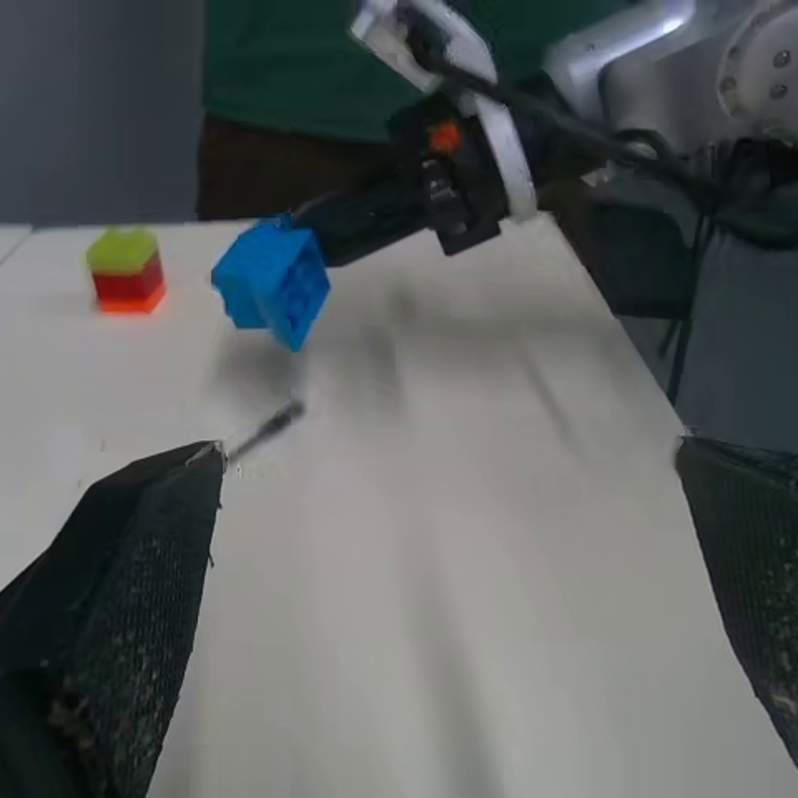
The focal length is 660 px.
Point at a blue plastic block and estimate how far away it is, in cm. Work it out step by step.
Location: (273, 283)
Endpoints: (222, 257), (323, 300)
Apparent span = sqrt((323 - 222)**2 + (300 - 257)**2) = 110 px
Physical span ~ 5.0 cm
Distance = focal length * physical span / apparent span = 660 * 5.0 / 110 = 30.0 cm
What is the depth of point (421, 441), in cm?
29.7
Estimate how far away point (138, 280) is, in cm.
37.8
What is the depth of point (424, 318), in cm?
37.8
